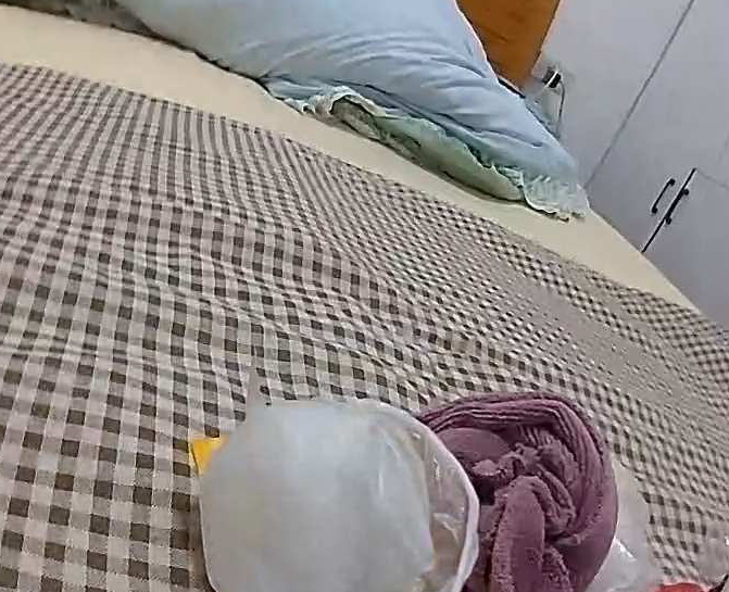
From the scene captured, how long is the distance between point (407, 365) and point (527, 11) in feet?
5.93

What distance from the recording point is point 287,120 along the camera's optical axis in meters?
0.89

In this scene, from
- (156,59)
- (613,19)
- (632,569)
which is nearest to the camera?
(632,569)

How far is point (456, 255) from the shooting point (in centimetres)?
62.9

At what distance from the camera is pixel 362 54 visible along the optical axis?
981 mm

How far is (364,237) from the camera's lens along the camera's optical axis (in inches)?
21.76

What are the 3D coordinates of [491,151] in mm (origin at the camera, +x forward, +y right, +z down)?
(1042, 201, -236)

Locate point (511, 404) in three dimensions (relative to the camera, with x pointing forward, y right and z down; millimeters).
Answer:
(209, 47, 33)

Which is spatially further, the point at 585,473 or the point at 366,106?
the point at 366,106

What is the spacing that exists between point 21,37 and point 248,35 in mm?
357

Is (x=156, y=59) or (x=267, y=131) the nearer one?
(x=267, y=131)

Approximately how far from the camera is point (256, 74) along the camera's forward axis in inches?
40.84

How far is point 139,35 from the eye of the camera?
1152 mm

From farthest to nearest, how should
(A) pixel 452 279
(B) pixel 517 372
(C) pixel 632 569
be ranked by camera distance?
(A) pixel 452 279
(B) pixel 517 372
(C) pixel 632 569

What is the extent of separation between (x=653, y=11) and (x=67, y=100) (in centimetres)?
205.7

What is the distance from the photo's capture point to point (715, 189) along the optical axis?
169.7 cm

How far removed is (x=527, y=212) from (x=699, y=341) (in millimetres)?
368

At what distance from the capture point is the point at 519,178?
1074mm

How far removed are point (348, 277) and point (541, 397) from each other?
22.9 cm

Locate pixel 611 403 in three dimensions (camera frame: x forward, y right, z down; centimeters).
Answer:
(48.8, 19.1, 7.5)

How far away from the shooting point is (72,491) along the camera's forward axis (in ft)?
0.60

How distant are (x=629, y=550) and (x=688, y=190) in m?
1.83

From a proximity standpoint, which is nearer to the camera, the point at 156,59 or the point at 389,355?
the point at 389,355
